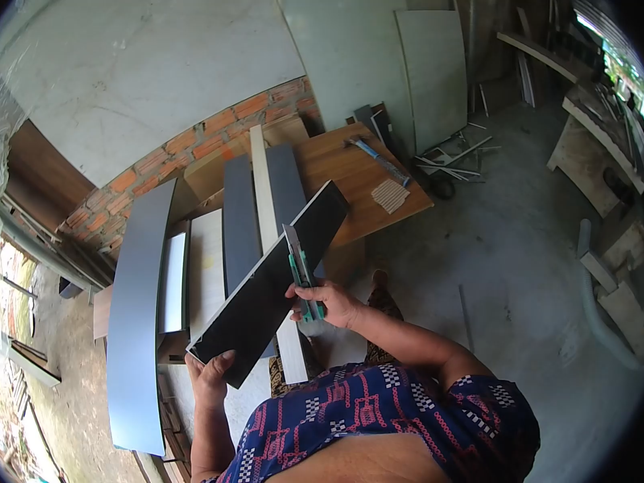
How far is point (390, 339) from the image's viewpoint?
374 mm

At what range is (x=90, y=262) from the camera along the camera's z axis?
40.22 inches

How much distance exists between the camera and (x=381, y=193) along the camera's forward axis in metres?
0.695

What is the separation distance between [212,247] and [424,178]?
1.343 m

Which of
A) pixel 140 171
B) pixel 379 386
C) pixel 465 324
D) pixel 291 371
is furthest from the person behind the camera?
pixel 465 324

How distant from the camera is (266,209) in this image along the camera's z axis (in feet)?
2.335

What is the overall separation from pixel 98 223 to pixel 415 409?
5.135ft

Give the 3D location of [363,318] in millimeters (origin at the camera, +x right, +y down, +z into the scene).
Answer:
(68, 124, 384)

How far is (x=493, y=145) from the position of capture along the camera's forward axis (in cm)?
169.8

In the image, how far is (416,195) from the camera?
684mm

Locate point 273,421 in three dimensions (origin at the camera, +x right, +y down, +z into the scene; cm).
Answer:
(-5.4, 22.2, 24.0)

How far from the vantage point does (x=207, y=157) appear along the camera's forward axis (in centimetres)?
109.1

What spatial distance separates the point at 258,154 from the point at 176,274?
1.681ft

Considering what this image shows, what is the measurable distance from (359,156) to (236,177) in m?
0.432

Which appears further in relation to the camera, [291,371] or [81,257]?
[81,257]

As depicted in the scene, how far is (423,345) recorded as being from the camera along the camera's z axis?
0.349 meters

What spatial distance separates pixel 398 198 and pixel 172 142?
3.310 ft

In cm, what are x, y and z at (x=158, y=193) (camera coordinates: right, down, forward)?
(-59.1, -17.2, 74.6)

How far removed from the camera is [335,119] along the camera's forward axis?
1.075 meters

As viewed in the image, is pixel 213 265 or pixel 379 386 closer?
pixel 379 386

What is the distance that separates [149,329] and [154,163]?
0.852 m

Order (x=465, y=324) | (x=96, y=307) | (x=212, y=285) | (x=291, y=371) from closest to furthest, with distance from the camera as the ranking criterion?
(x=291, y=371)
(x=212, y=285)
(x=96, y=307)
(x=465, y=324)
